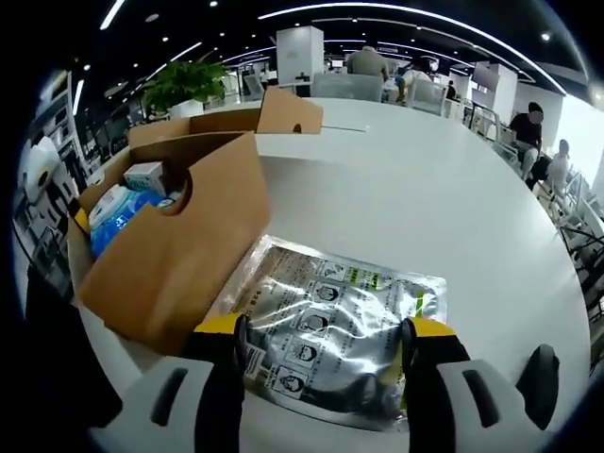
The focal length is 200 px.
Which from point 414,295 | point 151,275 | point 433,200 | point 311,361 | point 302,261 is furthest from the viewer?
point 433,200

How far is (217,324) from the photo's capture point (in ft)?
0.28

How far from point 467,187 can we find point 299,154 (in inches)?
11.05

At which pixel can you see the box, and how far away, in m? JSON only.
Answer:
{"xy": [175, 241], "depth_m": 0.082}

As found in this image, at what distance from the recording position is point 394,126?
45.8 cm

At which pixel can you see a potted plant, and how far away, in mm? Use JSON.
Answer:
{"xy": [184, 86], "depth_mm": 453}

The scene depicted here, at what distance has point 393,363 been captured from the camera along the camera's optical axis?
0.09 meters

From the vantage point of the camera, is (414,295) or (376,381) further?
(414,295)

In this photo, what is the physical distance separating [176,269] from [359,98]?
1.30 meters

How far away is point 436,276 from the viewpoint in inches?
5.50

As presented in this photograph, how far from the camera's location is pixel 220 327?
8.4cm

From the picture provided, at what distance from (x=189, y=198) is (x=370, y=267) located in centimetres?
13.2

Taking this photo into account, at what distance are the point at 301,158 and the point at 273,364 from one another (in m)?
0.28

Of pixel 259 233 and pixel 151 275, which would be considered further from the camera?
pixel 259 233

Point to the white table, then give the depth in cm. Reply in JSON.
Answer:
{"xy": [425, 190], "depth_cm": 23.2}

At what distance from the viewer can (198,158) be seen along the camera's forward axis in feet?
0.52

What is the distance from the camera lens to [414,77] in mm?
1598

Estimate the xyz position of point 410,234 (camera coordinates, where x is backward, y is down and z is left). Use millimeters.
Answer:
(-175, 3, -88)

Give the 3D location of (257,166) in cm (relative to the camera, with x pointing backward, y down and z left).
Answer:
(-13.6, -4.8, 4.4)

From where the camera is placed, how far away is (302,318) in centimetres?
11.7
